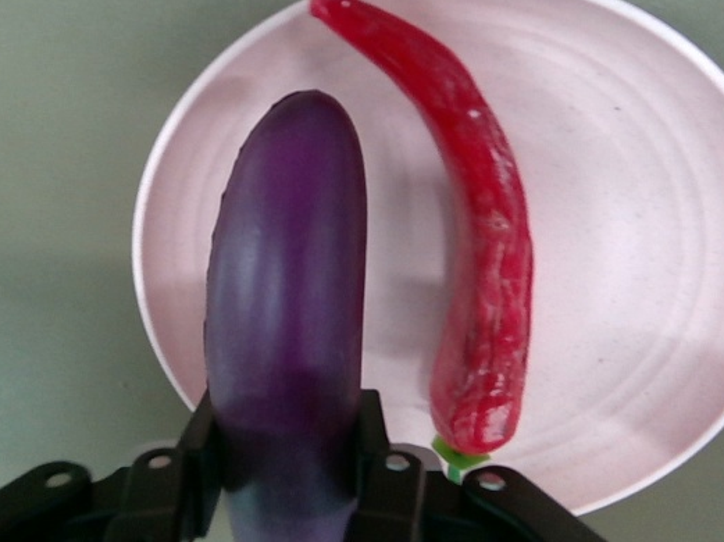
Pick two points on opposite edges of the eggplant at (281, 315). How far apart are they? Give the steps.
True size ≈ 3.7 cm
Edges: (208, 313), (362, 319)
Apparent size = sqrt((362 - 208)^2 + (319 - 313)^2) = 154 px
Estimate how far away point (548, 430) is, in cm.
19.9
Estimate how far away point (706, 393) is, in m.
0.170
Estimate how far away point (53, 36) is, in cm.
17.9
